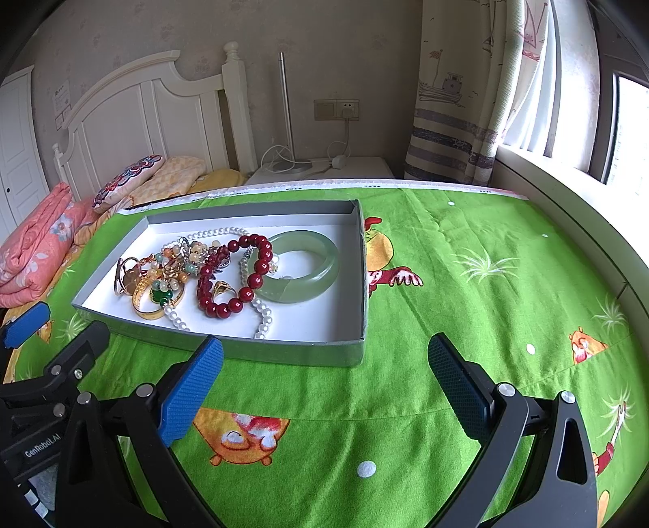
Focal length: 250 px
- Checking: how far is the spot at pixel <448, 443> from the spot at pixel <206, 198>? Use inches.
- Around 17.1 in.
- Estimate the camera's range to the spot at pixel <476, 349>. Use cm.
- Around 14.5 cm.
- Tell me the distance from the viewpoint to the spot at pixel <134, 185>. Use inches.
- Around 27.1 in.
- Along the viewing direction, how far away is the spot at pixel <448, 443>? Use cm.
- Around 10.2 cm.
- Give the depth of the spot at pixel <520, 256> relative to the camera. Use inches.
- Around 8.5 in.
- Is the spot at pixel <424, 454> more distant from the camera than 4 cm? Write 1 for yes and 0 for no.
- 1
